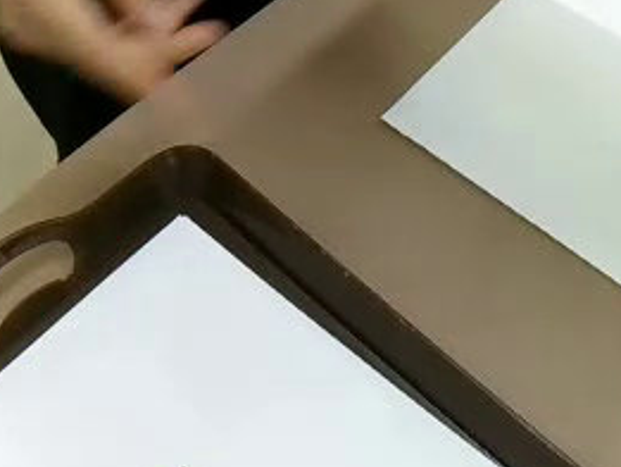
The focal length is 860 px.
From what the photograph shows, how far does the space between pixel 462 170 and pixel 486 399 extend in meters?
0.166

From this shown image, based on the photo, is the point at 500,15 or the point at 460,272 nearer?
the point at 460,272

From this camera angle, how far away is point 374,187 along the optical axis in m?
0.543

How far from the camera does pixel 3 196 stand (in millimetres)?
1567

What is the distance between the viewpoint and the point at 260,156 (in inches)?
21.75

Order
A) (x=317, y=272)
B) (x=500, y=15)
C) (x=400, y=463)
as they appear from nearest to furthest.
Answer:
(x=400, y=463), (x=317, y=272), (x=500, y=15)

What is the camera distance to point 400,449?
459 mm

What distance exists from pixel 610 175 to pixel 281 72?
236 millimetres

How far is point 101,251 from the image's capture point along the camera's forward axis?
508 mm

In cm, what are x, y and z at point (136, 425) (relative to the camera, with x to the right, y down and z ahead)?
(-9.8, 10.5, 46.2)

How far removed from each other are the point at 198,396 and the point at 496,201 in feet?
0.735

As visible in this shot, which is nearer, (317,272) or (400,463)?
(400,463)

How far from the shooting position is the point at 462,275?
1.691 feet

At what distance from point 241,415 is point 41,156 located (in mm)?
1271

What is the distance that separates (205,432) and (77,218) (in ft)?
0.482

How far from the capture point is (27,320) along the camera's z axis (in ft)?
1.604

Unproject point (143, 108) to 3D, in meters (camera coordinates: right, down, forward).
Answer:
(-0.113, -0.083, 0.569)

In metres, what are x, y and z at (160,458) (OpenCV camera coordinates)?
(-0.083, 0.122, 0.454)

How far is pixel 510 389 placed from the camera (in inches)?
18.94

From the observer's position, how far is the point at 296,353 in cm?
48.4

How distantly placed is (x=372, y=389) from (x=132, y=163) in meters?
0.212

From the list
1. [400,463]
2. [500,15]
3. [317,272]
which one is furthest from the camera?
[500,15]

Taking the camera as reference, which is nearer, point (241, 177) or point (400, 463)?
point (400, 463)
